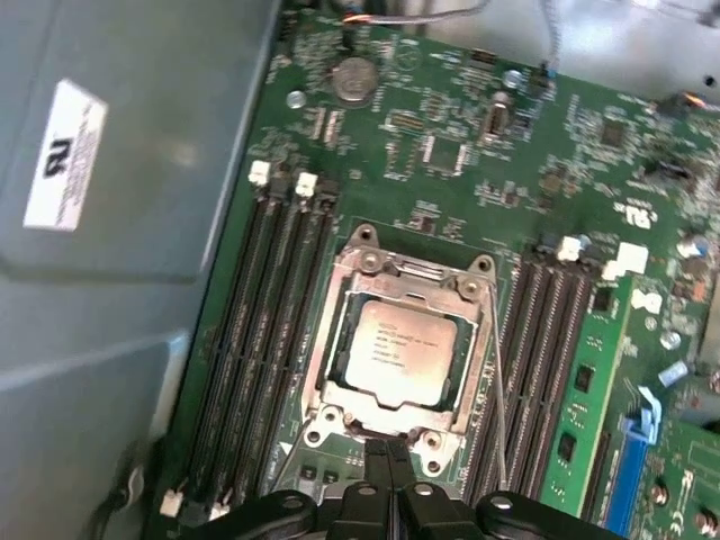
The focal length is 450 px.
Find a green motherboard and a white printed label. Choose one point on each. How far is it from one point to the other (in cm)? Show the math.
Green motherboard: pixel (421, 156), depth ~ 20.3 cm
White printed label: pixel (73, 129), depth ~ 9.4 cm
Gap across the image ~ 9.2 cm
Depth gap = 20.3 - 9.4 = 10.9 cm
Total distance = sqrt(gap across the image**2 + depth gap**2) = sqrt(9.2**2 + 10.9**2) = 14.3 cm
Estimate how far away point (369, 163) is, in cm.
20.3
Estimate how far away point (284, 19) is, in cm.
20.1
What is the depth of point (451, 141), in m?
0.203
